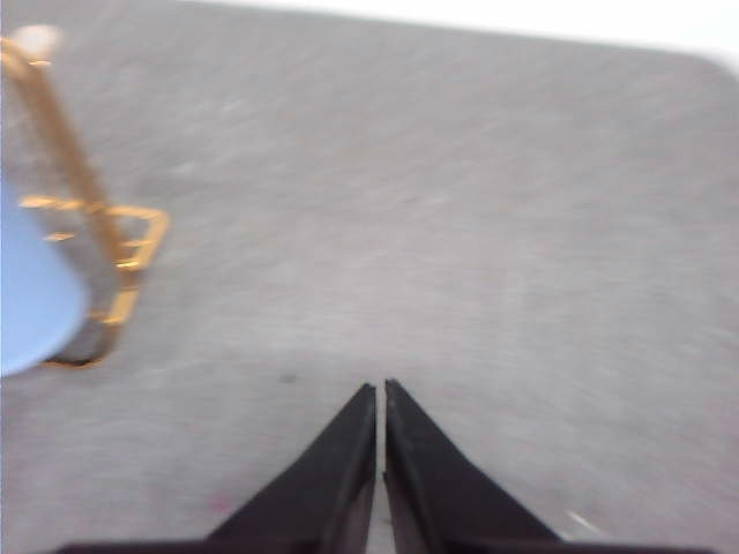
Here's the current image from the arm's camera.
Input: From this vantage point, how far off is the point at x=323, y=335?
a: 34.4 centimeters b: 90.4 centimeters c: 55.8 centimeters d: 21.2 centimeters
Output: a
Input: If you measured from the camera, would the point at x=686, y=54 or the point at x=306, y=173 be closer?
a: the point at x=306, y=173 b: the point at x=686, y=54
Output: a
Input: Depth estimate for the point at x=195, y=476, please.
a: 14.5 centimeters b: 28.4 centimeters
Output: b
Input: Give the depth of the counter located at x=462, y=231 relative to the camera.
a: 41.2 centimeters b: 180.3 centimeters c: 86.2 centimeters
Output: a
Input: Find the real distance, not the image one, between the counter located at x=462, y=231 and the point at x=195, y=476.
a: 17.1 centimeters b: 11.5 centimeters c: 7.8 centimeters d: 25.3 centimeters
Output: d
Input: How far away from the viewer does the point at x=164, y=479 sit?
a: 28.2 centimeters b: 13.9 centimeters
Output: a
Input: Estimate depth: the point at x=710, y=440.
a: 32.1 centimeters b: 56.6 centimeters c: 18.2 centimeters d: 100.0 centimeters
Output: a
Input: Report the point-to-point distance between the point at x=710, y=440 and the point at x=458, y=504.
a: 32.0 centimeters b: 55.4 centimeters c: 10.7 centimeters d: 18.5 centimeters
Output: a
